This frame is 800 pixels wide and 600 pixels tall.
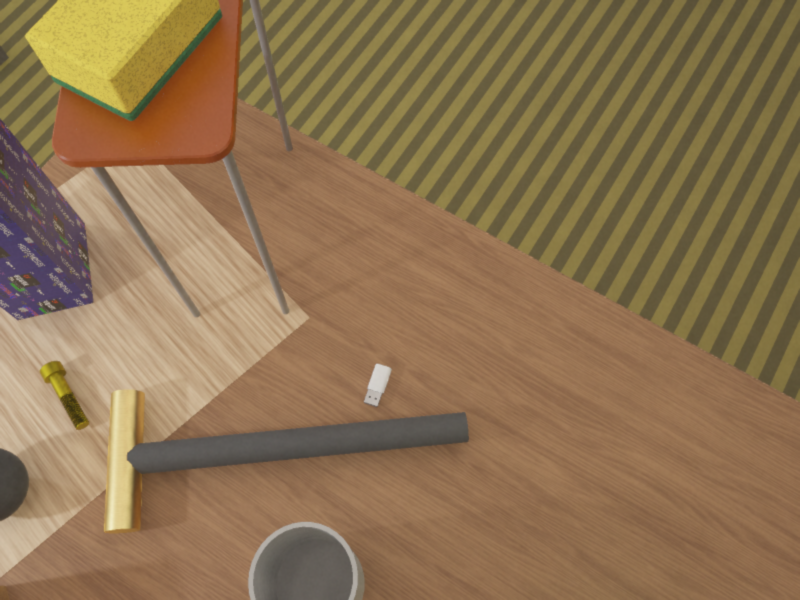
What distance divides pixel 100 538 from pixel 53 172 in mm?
351

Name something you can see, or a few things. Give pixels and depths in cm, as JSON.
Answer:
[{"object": "USB stick", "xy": [377, 385], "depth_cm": 63.8}, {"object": "hammer", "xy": [244, 449], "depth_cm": 59.9}]

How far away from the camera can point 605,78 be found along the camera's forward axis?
190.1cm

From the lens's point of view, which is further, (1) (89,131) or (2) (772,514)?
(2) (772,514)

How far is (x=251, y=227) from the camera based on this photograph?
1.706 feet

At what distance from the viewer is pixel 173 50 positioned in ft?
1.366

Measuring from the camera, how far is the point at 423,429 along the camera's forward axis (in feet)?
1.984

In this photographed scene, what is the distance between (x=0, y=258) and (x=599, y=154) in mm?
1502

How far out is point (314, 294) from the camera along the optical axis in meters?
0.678

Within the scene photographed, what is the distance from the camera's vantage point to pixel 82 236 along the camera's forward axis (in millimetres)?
687

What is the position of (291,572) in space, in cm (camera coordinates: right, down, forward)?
(-8.4, 21.1, 58.4)

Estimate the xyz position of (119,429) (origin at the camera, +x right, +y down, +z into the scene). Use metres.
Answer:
(-0.224, 0.104, 0.604)

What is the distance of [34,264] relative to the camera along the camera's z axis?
1.941ft

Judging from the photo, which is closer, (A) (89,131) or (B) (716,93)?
(A) (89,131)

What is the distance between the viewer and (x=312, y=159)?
2.406 ft

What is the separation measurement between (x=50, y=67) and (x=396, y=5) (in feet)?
5.652

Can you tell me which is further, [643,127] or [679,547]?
[643,127]

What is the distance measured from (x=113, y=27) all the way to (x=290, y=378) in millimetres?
335
